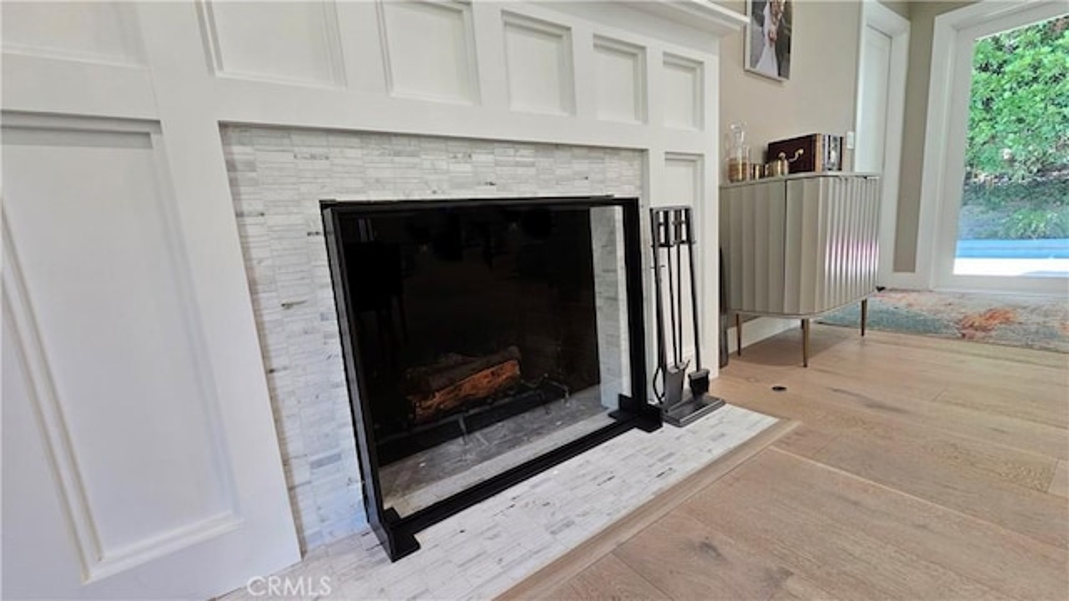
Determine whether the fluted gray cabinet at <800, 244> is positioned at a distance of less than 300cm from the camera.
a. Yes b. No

a. Yes

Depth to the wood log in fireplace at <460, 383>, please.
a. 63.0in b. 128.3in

a. 63.0in

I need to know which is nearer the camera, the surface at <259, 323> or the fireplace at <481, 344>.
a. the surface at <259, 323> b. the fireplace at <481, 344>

a. the surface at <259, 323>

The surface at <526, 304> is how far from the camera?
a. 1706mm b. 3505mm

a. 1706mm

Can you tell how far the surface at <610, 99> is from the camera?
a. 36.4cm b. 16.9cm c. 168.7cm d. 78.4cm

c. 168.7cm

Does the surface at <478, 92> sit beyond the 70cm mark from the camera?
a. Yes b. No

a. Yes

